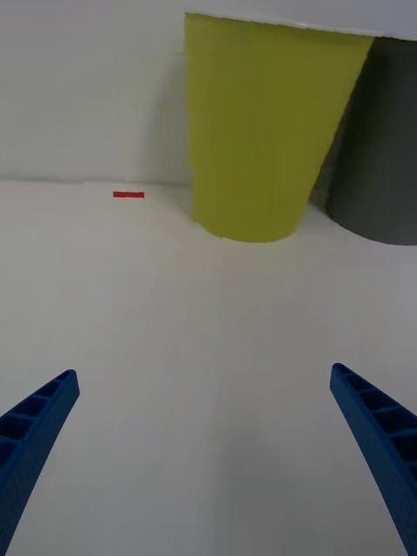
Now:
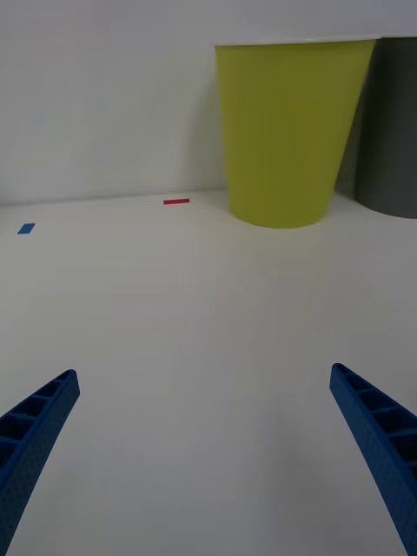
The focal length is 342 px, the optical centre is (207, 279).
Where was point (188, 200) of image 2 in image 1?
[143, 195]
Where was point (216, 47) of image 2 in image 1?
[189, 15]
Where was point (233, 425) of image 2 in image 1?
[161, 535]
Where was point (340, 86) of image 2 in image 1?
[331, 88]
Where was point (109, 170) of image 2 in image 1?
[49, 149]
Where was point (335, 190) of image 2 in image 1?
[308, 201]
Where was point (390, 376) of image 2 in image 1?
[361, 461]
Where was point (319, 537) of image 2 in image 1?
out of view
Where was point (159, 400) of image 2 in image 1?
[65, 491]
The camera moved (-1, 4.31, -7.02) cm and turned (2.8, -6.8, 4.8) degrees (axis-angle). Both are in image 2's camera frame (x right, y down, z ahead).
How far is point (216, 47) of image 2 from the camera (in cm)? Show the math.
In image 1: (189, 15)
Lens distortion: small
Corrected for the turn = (189, 15) rotated by (-2.8, 6.8, -4.8) degrees = (209, 42)
Parallax in x = 209 − 216 = -7 px, too small to triangulate
Depth ≈ 41.4 cm
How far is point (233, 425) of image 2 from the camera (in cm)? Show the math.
In image 1: (161, 535)
Lens distortion: small
Corrected for the turn = (161, 535) rotated by (-2.8, 6.8, -4.8) degrees = (224, 562)
Parallax in y = 562 − 425 = 137 px
Pixels from centre = 562 − 279 = 283 px
Depth = (focal length × move down − pixels from centre × move ahead) / parallax = (342 × 4.31 − 283 × (-7.02)) / 137 = (1474.02 − (-1986.66)) / 137 = 3460.68 / 137 = 25.3 cm
